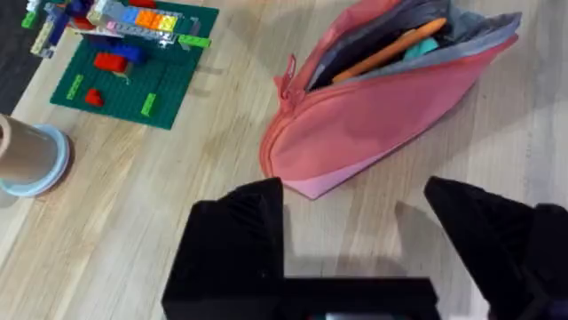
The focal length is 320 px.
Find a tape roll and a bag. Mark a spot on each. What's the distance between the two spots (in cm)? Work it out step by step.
Tape roll: pixel (27, 160), depth: about 30.8 cm
Bag: pixel (373, 116), depth: about 24.4 cm
Offset across the image: about 31.3 cm
Depth offset = 30.8 - 24.4 = 6.4 cm
Total distance = sqrt(offset across the image^2 + depth offset^2) = sqrt(31.3^2 + 6.4^2) = 31.9 cm
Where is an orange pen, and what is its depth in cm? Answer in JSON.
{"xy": [390, 50], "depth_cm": 28.5}
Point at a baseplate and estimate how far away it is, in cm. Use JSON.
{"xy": [134, 75], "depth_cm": 36.9}
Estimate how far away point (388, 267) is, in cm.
27.2
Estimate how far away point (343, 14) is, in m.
0.262
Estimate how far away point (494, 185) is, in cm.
28.1
